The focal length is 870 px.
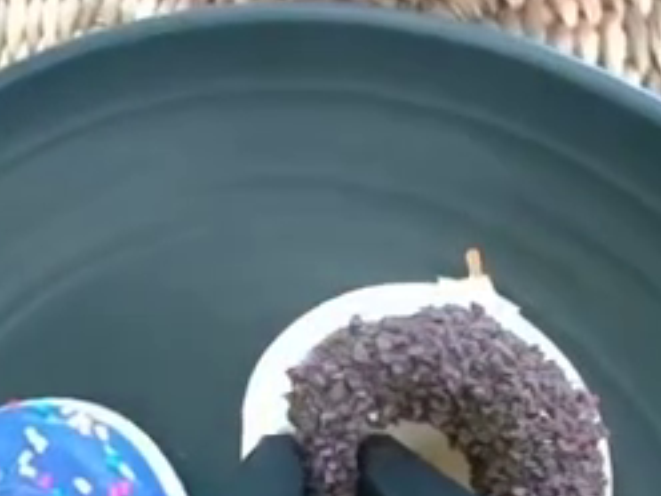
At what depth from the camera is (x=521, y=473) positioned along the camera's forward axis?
103 mm

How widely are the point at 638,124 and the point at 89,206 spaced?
8.2cm

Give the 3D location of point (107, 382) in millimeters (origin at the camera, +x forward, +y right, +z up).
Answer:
(134, -36, -22)

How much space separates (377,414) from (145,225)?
56mm

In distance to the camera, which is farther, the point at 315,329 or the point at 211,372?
the point at 211,372

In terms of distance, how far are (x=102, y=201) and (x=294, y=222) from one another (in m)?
0.032

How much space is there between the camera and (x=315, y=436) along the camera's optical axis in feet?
0.333

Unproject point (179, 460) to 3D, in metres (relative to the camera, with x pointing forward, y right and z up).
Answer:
(0.130, -0.023, -0.033)

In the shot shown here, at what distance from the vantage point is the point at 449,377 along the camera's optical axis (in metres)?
0.104

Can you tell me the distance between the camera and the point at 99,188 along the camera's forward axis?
13.9 centimetres

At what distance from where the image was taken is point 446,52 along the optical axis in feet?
0.407

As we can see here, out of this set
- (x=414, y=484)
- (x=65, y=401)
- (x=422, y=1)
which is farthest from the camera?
(x=422, y=1)

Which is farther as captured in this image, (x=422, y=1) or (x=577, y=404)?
(x=422, y=1)

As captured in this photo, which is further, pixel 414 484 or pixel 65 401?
pixel 65 401

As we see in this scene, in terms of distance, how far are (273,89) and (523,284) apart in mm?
47

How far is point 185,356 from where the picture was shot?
135 millimetres

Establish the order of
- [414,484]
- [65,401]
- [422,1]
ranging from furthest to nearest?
1. [422,1]
2. [65,401]
3. [414,484]

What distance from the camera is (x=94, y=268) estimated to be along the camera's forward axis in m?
0.139

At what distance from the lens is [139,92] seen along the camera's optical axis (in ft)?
0.438

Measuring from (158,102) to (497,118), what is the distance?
0.050 meters

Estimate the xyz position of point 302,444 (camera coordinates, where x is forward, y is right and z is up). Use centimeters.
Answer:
(10.1, -0.3, -2.3)

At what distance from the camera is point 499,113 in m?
0.125

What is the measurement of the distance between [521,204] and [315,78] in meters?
0.035
